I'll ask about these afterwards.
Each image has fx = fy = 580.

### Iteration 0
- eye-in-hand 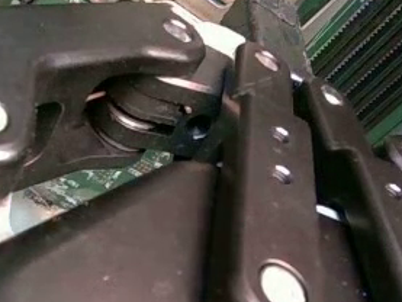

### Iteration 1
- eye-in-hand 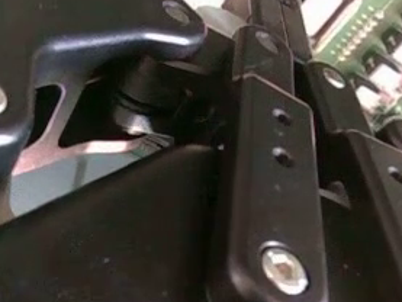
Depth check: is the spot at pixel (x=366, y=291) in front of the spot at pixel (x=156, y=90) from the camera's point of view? yes
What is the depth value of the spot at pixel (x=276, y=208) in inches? approximately 2.9 inches
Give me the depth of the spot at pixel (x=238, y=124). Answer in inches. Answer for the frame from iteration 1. approximately 3.4 inches
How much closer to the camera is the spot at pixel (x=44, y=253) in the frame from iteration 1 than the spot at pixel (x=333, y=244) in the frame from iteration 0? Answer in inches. 0.9 inches
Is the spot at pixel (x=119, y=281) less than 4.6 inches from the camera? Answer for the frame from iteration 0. yes
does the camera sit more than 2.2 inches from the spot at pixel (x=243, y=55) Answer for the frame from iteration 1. yes
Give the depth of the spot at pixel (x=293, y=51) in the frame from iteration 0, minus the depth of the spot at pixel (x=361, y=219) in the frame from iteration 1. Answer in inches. 1.5 inches
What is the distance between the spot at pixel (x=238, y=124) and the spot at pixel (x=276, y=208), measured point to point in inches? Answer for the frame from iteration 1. approximately 0.7 inches
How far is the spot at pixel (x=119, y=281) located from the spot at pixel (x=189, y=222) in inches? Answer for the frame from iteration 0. approximately 0.6 inches
